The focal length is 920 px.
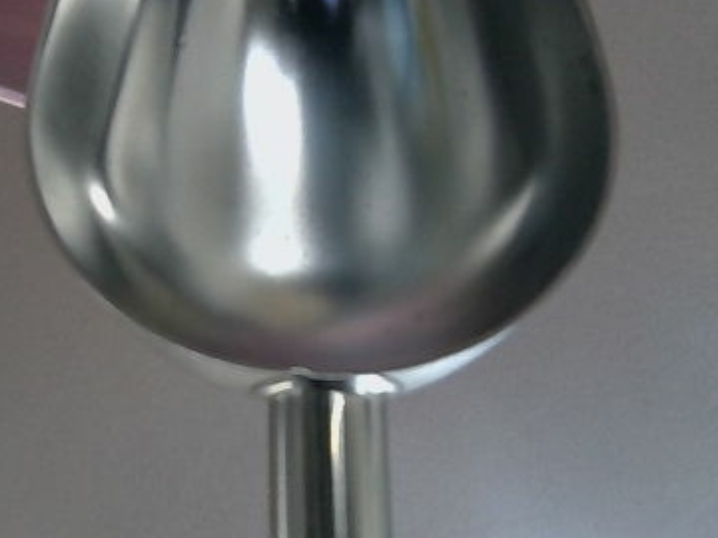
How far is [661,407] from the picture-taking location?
41.7 cm

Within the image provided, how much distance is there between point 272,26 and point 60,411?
10.20 inches

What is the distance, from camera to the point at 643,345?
400mm

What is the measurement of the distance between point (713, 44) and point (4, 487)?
31.1 centimetres

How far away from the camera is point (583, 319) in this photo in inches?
15.20

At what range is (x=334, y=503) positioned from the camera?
4.08 inches

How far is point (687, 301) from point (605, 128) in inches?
10.95

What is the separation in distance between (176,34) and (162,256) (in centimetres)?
2.9

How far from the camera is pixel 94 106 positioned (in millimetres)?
125

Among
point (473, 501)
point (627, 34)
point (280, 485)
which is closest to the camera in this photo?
point (280, 485)

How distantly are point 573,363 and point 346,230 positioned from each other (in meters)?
0.295

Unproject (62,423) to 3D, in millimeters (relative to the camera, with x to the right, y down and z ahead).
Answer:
(-114, 59, 342)

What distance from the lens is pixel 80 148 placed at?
12.5 cm

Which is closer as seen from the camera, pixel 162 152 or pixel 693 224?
pixel 162 152

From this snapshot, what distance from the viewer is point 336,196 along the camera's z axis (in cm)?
11.7

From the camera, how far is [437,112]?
4.76 inches

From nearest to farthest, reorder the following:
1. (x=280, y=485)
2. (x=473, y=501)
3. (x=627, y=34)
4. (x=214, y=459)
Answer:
1. (x=280, y=485)
2. (x=627, y=34)
3. (x=214, y=459)
4. (x=473, y=501)

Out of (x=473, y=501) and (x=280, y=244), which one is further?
(x=473, y=501)

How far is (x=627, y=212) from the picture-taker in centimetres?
37.0

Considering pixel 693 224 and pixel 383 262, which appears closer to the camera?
pixel 383 262

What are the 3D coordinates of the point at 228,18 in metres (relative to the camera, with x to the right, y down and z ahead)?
(-0.017, -0.032, 0.118)

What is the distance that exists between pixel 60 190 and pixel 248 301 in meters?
0.033

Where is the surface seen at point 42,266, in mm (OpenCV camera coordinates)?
(-111, -1, 315)
